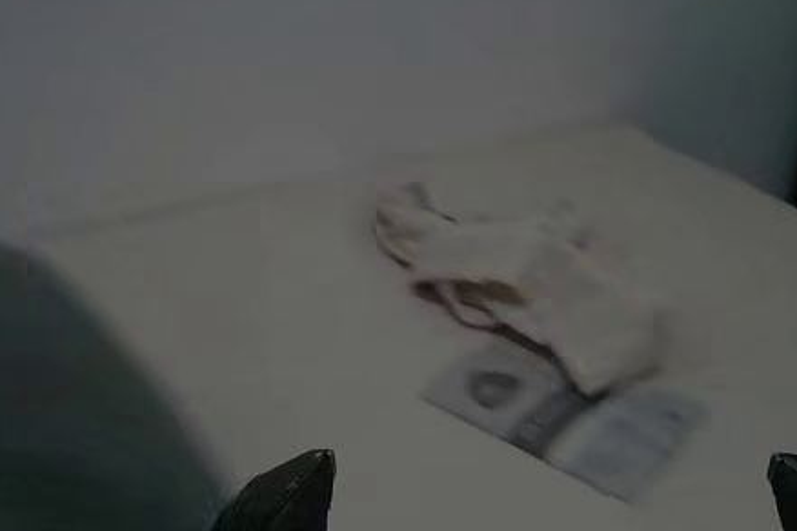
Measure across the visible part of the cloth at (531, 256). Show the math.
True size: about 13.5 cm
Edges: (490, 328), (559, 208)
Size in the image = sqrt((559 - 490)^2 + (328 - 208)^2) = 138 px
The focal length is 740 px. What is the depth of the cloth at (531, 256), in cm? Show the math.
Distance from the camera = focal length * true size / size in the image = 740 * 13.5 / 138 = 72.4 cm
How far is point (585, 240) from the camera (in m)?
0.695
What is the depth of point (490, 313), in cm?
70.2
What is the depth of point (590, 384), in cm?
62.8
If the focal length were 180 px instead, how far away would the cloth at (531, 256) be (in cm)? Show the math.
Distance from the camera = focal length * true size / size in the image = 180 * 13.5 / 138 = 17.6 cm
